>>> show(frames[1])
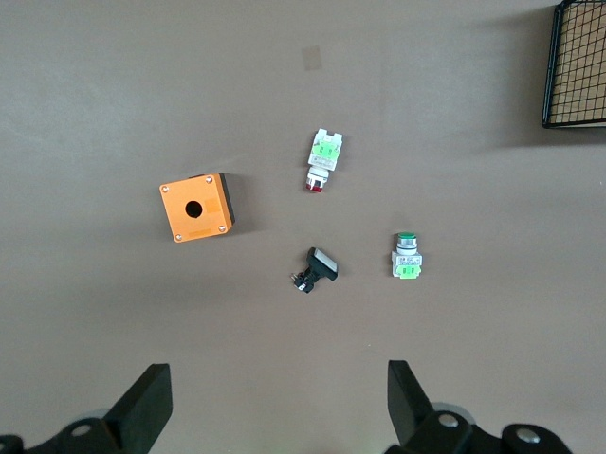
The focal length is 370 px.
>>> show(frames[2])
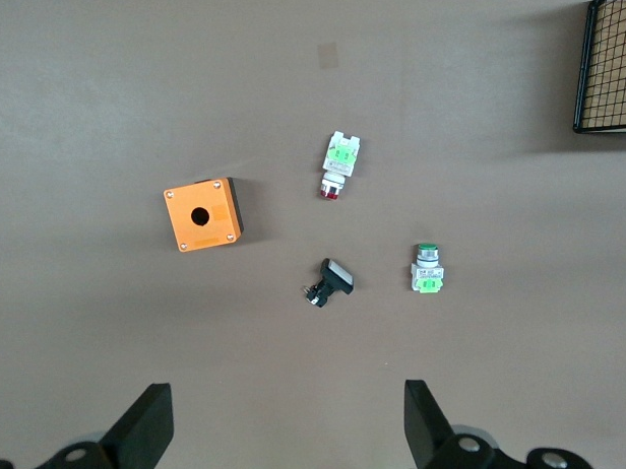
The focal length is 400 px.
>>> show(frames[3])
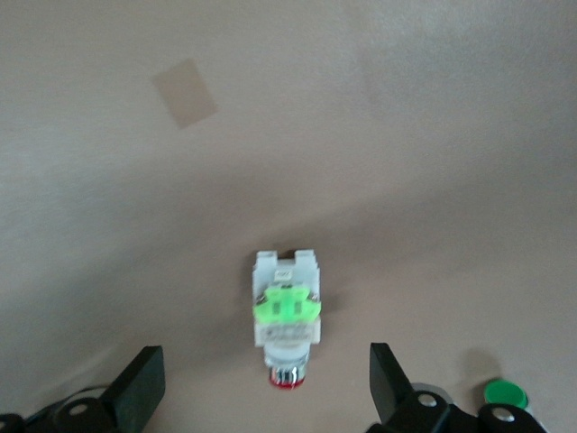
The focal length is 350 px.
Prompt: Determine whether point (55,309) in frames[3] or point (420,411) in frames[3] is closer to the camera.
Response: Point (420,411) in frames[3].

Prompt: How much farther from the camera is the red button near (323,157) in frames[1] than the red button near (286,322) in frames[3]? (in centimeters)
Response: 29.9 cm.

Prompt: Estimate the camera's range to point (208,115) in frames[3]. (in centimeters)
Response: 18.5 cm.

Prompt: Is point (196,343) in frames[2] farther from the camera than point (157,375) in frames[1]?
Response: Yes.

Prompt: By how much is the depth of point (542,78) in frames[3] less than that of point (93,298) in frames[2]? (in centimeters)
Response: 36.0 cm.

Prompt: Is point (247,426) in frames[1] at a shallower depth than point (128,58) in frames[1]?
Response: No.

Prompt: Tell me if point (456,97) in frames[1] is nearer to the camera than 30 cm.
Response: No.

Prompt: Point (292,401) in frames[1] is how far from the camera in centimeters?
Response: 60.1 cm.

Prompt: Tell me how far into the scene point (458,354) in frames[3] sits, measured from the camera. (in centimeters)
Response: 23.9 cm.

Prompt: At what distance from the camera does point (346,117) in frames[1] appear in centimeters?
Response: 50.7 cm.

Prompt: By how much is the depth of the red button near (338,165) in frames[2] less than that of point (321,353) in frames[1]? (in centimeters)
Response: 9.1 cm.

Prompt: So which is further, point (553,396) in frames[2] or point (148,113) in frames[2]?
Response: Point (553,396) in frames[2].

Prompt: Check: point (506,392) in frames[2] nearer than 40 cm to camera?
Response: No.

